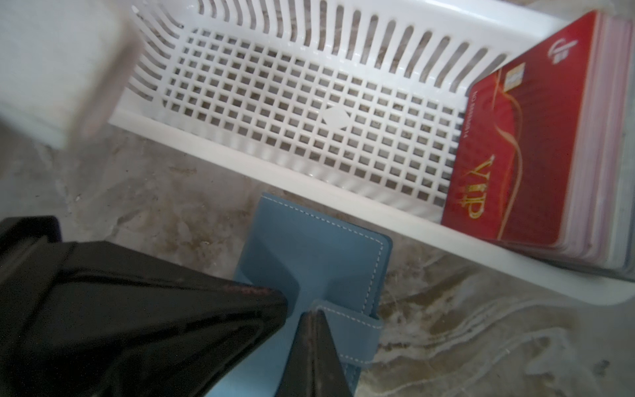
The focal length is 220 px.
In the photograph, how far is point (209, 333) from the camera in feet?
0.266

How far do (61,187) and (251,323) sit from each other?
0.513ft

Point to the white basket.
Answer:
(240, 144)

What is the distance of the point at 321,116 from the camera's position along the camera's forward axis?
137mm

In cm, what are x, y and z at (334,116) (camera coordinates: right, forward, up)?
(1.3, 13.7, 4.6)

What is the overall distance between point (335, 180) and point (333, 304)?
0.210ft

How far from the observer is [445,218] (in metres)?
0.124

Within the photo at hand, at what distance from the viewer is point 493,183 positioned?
0.333 feet

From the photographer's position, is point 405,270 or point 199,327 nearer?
point 199,327

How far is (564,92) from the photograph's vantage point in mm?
83

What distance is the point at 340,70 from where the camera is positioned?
5.53 inches

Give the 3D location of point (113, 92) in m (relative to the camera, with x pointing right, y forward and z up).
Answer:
(-0.051, 0.057, 0.025)

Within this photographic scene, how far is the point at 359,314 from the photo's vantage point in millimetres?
115

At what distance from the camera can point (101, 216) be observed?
0.458ft

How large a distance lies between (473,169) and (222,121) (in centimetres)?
14.6

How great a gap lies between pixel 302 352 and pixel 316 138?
103 mm

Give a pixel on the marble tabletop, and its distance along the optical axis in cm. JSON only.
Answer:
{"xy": [155, 206], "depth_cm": 13.9}

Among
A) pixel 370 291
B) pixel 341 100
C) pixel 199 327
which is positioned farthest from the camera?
pixel 341 100

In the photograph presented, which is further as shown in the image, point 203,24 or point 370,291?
point 203,24
